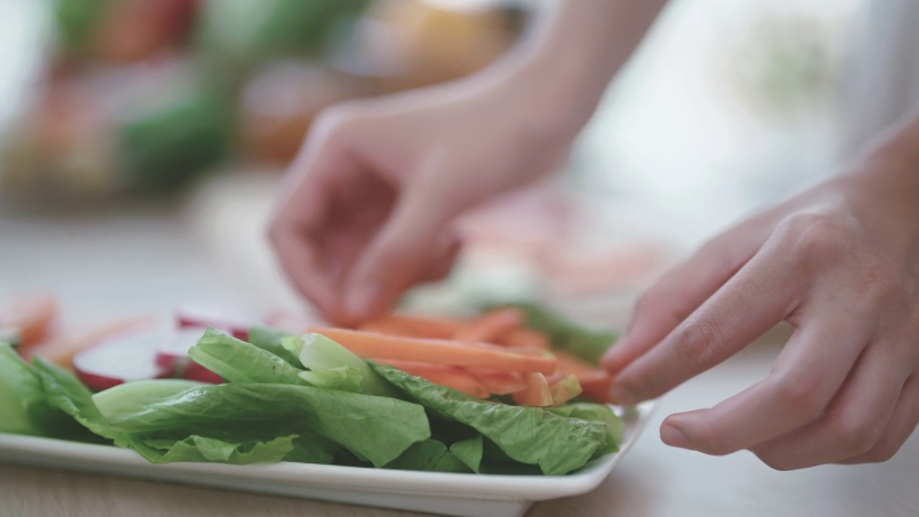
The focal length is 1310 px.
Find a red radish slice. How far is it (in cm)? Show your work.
Pixel: (120, 362)
Opposite edges: (75, 370), (155, 353)
Apparent size = sqrt((155 - 75)^2 + (370 - 353)^2) = 82 px
True size ≈ 3.1 cm
Distance from the camera = focal length * true size / apparent size = 1310 * 3.1 / 82 = 49.5 cm
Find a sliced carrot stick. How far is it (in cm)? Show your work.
Pixel: (435, 352)
Opposite edges: (311, 331), (554, 366)
Apparent size = sqrt((554 - 311)^2 + (366 - 331)^2) = 246 px
True size ≈ 8.5 cm
Distance from the camera = focal length * true size / apparent size = 1310 * 8.5 / 246 = 45.3 cm
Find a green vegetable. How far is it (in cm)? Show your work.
Pixel: (285, 416)
Opposite edges: (108, 414), (428, 428)
Apparent size = sqrt((428 - 108)^2 + (428 - 414)^2) = 320 px
True size ≈ 10.5 cm
Distance from the camera = focal length * true size / apparent size = 1310 * 10.5 / 320 = 43.0 cm
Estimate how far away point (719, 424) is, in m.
0.409
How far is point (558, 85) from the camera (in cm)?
61.8
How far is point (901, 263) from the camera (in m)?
0.430
